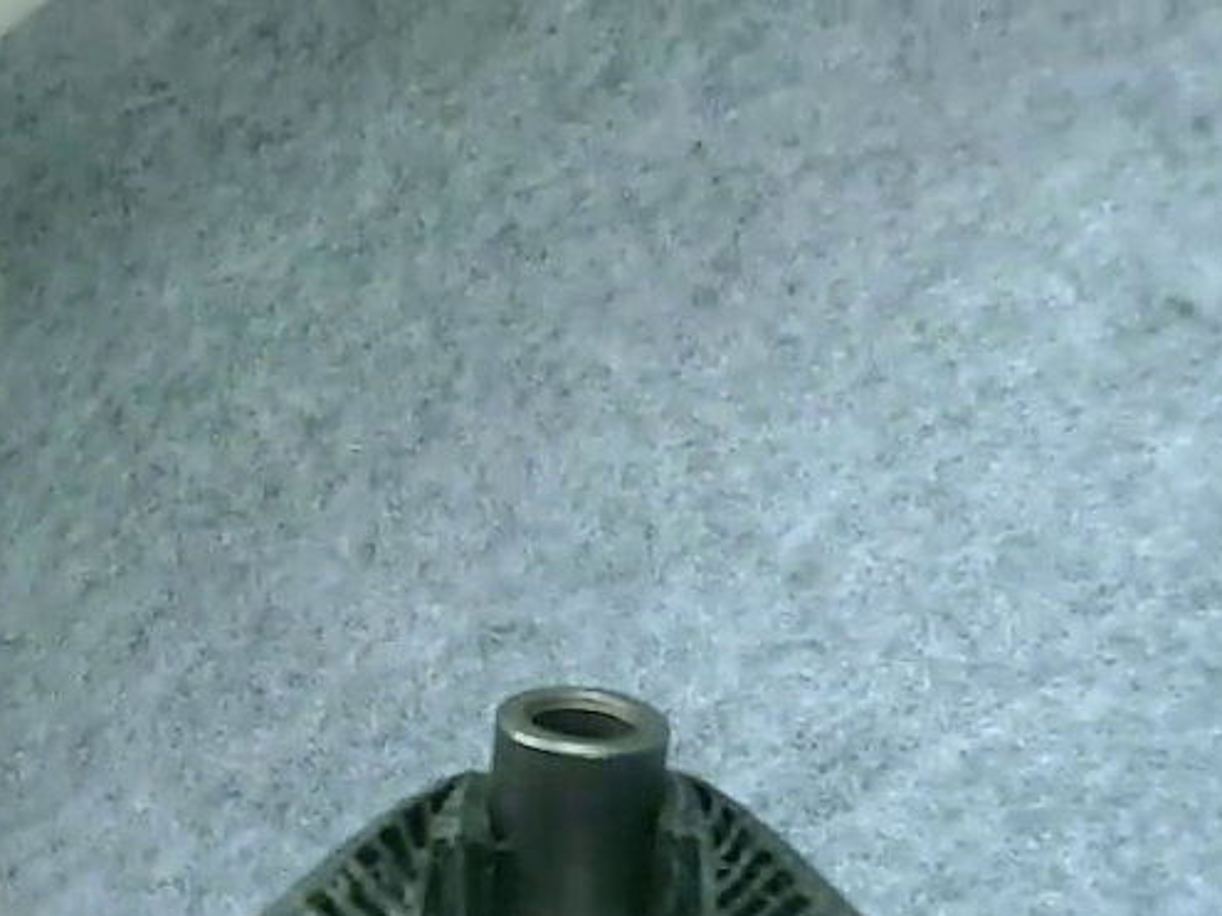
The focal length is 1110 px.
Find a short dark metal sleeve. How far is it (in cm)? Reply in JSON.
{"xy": [578, 778], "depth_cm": 11.2}
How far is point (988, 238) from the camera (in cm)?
21.2
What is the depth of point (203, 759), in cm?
22.9
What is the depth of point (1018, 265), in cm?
20.9
